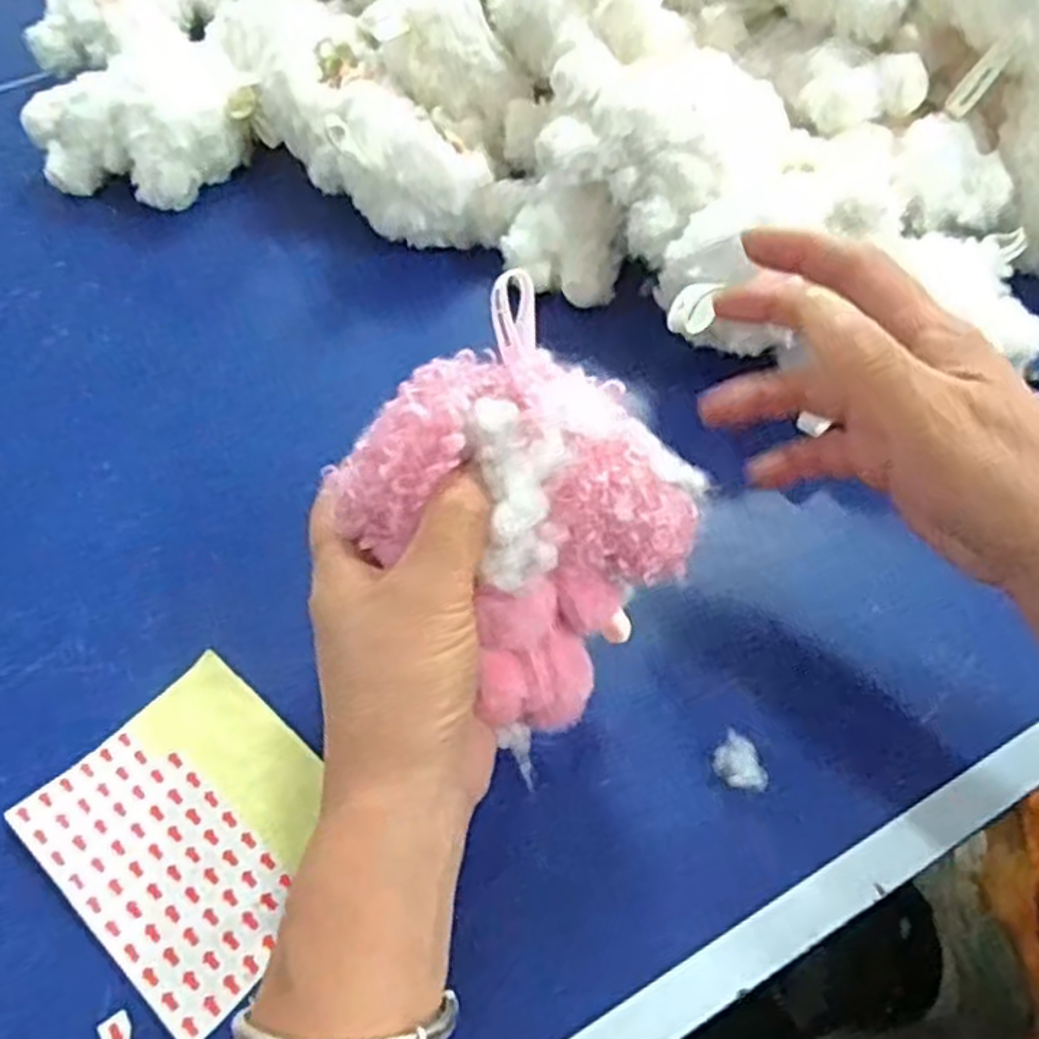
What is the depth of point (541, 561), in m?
0.276
